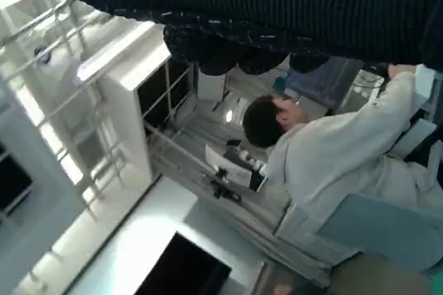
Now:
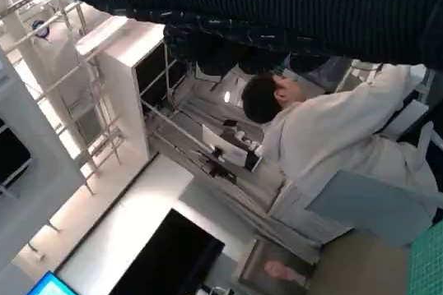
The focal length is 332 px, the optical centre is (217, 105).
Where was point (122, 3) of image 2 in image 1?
on the gripper
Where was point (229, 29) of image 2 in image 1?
on the gripper
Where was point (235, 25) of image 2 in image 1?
on the gripper
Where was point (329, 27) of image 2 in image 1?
on the gripper
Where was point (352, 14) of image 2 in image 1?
on the gripper
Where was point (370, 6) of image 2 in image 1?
on the gripper
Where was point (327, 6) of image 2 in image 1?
on the gripper
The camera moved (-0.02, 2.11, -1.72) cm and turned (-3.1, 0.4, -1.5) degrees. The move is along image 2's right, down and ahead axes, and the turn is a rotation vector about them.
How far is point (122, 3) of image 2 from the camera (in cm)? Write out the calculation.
Same point in image 1: it moves with the camera, so can't triangulate
Depth by eye ≈ 8.6 cm
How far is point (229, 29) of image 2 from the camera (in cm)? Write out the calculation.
Same point in image 1: it moves with the camera, so can't triangulate
Depth by eye ≈ 7.8 cm
